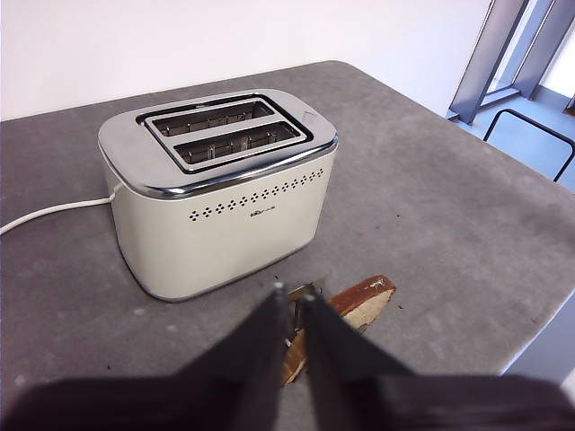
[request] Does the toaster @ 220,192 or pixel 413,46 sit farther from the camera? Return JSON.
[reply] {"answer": "pixel 413,46"}
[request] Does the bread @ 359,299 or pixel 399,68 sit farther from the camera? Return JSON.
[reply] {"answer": "pixel 399,68"}
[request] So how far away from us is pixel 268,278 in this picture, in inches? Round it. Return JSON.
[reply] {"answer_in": 21}
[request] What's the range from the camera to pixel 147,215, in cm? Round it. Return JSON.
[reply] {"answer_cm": 38}
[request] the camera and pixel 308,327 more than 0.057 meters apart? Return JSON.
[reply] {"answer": true}
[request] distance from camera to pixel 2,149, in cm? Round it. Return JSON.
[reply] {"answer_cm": 64}
